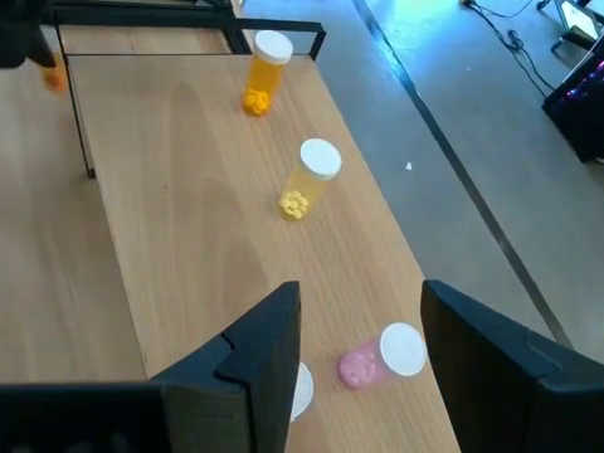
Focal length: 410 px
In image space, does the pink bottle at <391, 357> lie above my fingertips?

No

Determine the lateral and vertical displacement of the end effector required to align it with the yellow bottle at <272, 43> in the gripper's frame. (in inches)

2.0 in left and 3.0 in up

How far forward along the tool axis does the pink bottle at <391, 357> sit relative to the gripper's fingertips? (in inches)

2.6 in

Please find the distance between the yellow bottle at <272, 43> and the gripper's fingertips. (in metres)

0.227 m

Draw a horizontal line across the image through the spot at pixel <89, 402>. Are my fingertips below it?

No

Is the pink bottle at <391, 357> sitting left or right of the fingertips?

Right

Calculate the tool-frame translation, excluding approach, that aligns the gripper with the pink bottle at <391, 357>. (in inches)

0.8 in right and 2.9 in down

